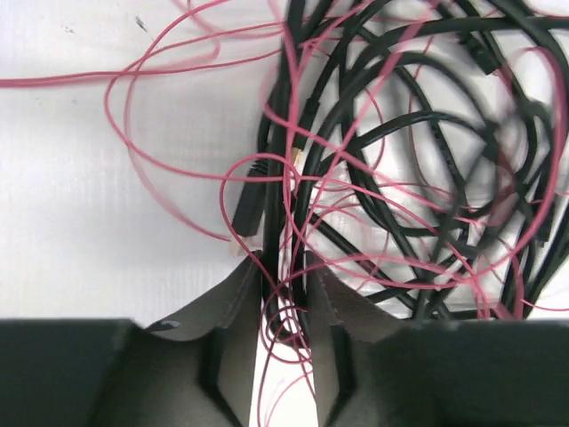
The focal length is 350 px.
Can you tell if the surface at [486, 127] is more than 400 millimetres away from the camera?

No

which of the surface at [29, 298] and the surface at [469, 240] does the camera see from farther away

The surface at [469, 240], by depth.

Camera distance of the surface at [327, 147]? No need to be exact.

I'd say 171 millimetres.

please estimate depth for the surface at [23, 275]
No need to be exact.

The surface at [23, 275] sits about 179 millimetres away.

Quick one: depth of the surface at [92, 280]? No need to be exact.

Roughly 185 millimetres.

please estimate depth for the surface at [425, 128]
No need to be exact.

203 millimetres from the camera.

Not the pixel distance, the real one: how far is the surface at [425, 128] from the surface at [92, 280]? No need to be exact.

Roughly 205 millimetres in a straight line.

